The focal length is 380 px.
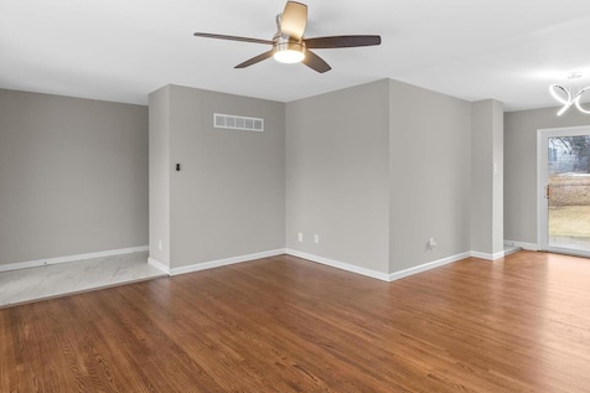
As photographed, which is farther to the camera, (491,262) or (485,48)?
(491,262)

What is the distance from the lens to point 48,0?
2.56 m

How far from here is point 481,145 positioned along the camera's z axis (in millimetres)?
5787

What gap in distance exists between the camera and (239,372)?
105 inches

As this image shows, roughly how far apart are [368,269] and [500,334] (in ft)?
6.32

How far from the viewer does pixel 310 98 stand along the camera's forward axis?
5.67 meters

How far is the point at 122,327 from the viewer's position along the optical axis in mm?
3447

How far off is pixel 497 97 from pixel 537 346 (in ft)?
12.7

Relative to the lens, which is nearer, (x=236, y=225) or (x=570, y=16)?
(x=570, y=16)

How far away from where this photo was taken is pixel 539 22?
8.96ft

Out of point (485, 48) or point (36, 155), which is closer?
point (485, 48)

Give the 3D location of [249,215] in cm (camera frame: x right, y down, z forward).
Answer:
(-67, 27, 583)

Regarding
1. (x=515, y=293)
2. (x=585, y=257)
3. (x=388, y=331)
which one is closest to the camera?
(x=388, y=331)

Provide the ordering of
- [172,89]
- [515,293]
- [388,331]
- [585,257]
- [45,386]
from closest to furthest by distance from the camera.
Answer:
[45,386]
[388,331]
[515,293]
[172,89]
[585,257]

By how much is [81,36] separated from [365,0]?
2397 mm

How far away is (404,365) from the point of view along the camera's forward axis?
2683mm

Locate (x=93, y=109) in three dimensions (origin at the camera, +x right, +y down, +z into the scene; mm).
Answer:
(-3100, -1354, 5986)

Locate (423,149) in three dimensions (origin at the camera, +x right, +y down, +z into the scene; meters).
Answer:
(1.77, -0.65, 5.08)

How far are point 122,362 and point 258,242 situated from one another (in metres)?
3.23

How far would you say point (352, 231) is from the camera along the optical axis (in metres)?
5.11

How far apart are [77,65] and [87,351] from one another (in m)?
2.88

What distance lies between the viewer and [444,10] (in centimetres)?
256

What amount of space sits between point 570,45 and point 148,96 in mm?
5228
